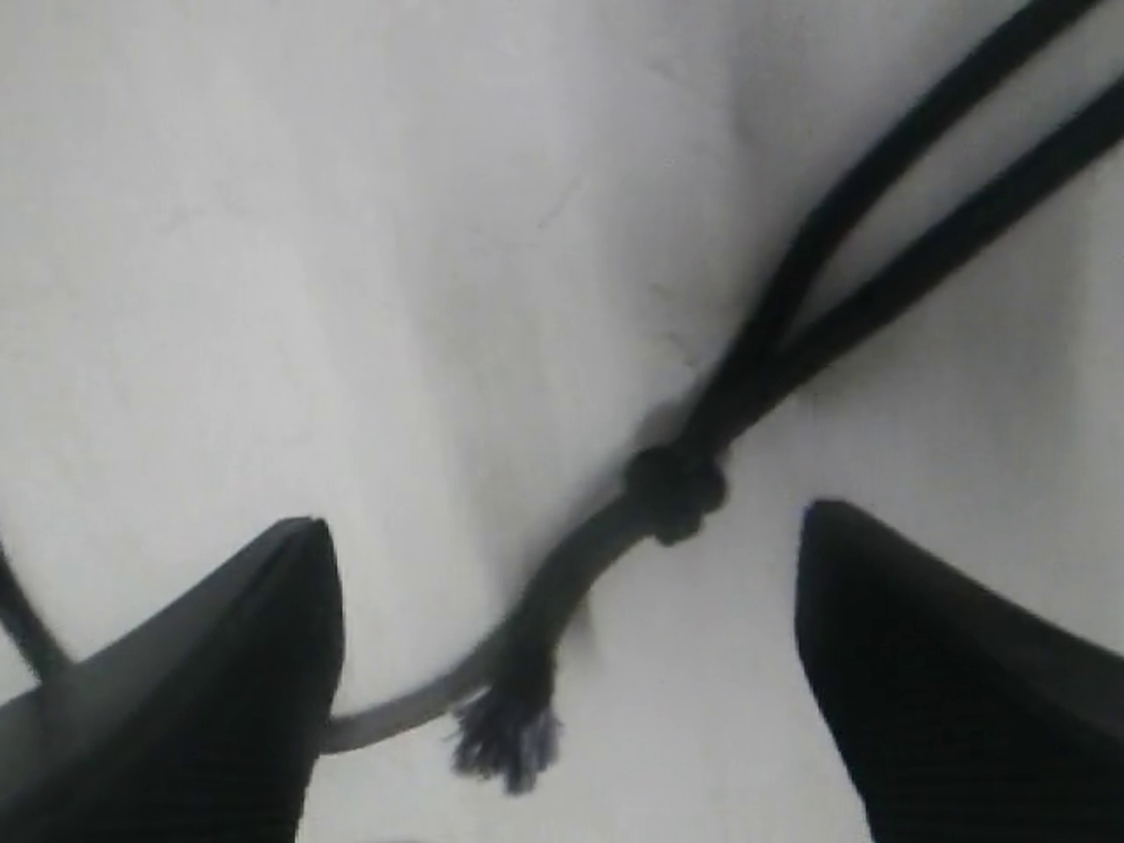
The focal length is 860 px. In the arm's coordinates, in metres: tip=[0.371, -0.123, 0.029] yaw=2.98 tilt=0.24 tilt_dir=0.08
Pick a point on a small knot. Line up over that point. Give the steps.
Small knot: pixel (671, 494)
Where the gripper would land: (632, 434)
Gap right in the picture ≈ 0.010 m
Gap up in the picture ≈ -0.010 m
Picture right, in the arm's axes = (cos(yaw), sin(yaw)) = (cos(2.98), sin(2.98)) = (-0.987, 0.161)
Picture up, in the arm's axes = (-sin(yaw), cos(yaw)) = (-0.161, -0.987)
Move = gap right * picture right + gap up * picture up = 0.010 * (-0.987, 0.161) + (-0.010) * (-0.161, -0.987) = (-0.008, 0.011) m
Goal = tip + move = (0.371, -0.123) + (-0.008, 0.011) = (0.363, -0.112) m
Length of the move = sqrt((-0.008)^2 + 0.011^2) = 0.014 m
Lined up already (within 0.02 m)? 0.014 < 0.02, so yes
